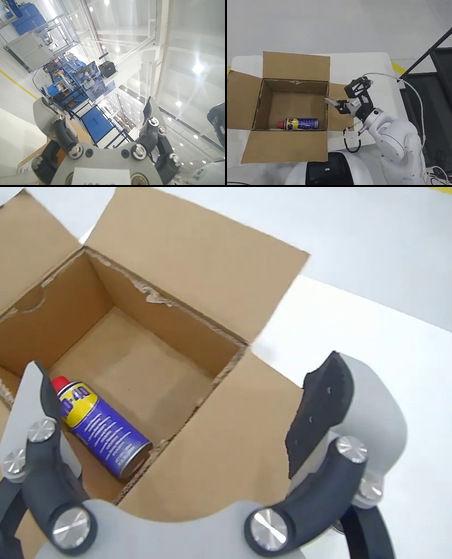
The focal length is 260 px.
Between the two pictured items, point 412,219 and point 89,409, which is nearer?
point 89,409

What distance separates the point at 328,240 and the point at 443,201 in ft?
2.854

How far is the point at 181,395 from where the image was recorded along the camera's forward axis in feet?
1.472

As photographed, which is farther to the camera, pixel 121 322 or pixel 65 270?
pixel 121 322

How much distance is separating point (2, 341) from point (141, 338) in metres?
0.226

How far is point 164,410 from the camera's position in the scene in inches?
17.21

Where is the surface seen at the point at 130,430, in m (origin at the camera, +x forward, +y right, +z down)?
(0.371, -0.143, 0.084)

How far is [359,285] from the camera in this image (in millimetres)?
1333

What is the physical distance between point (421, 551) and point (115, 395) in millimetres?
509

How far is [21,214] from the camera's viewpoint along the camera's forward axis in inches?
13.36

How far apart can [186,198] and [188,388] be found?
1651mm

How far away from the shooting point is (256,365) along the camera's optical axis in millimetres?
308

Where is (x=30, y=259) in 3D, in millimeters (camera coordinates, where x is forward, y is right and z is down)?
(341, -303, -175)

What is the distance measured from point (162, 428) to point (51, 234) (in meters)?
0.362

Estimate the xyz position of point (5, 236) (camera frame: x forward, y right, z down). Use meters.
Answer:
(0.329, -0.341, -0.212)

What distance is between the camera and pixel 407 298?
130.9 cm

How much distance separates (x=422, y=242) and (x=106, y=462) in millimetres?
1846

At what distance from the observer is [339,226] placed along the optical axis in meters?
1.498

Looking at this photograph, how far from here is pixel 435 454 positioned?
43.7 centimetres

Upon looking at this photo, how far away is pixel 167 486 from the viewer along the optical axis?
260 mm

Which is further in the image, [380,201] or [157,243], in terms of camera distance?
[380,201]

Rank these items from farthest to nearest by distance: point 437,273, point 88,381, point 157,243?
point 437,273, point 88,381, point 157,243

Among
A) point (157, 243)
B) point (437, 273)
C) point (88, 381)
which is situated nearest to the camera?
point (157, 243)
